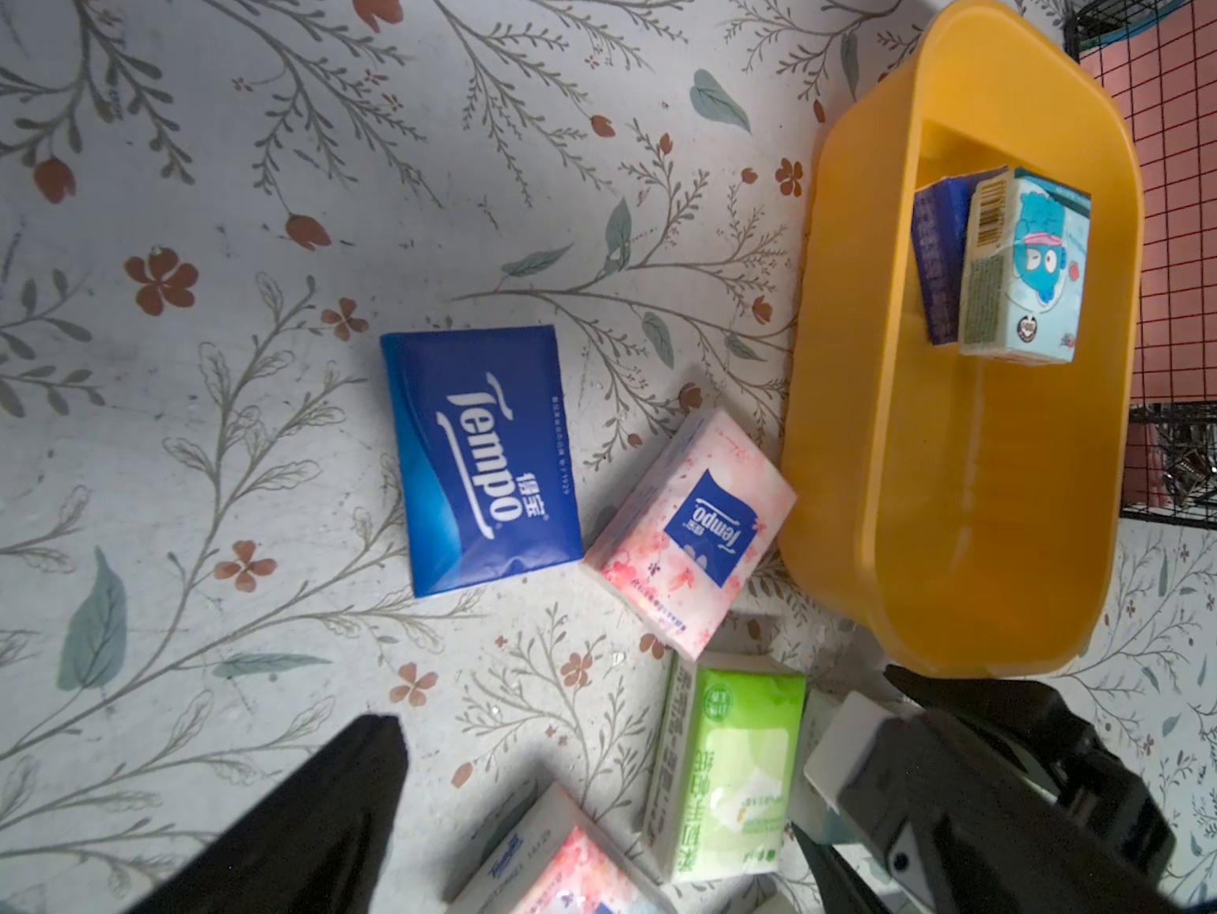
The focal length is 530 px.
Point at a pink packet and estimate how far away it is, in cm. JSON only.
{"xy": [684, 542], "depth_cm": 19.1}
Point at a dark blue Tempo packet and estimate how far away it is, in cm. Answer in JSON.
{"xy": [479, 407], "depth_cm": 16.1}
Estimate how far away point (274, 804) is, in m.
0.07
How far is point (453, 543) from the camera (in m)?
0.16
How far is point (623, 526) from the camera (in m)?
0.19
